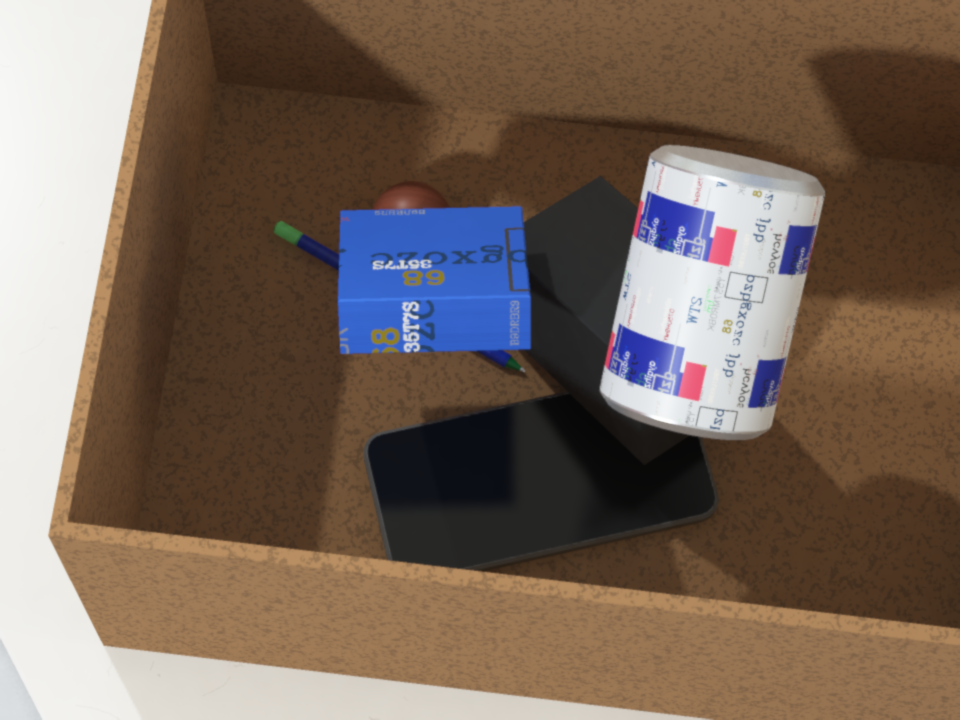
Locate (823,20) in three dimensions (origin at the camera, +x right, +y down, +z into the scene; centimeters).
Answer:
(15.5, -15.3, 109.3)

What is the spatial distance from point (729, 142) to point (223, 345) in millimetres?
272

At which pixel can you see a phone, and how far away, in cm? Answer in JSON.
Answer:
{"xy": [526, 486], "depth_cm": 113.6}

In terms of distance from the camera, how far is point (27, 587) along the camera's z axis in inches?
44.34

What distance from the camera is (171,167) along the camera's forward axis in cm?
111.1

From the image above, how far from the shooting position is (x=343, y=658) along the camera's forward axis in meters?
1.085

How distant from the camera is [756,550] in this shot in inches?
44.70

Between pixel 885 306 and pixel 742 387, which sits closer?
pixel 742 387

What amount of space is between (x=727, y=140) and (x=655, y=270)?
0.240m

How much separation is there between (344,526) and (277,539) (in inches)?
1.25

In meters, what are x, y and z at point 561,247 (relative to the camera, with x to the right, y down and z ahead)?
(0.037, -0.051, 1.108)

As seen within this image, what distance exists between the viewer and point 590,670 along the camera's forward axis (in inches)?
41.44

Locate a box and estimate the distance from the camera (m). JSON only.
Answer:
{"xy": [433, 280], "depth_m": 1.039}

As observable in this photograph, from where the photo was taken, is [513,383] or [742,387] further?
[513,383]

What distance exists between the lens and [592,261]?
110.0 cm

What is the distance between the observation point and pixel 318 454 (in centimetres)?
114.9

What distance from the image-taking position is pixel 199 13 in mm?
1139

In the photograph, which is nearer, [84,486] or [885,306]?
[84,486]

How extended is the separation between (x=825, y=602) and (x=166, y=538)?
333 millimetres
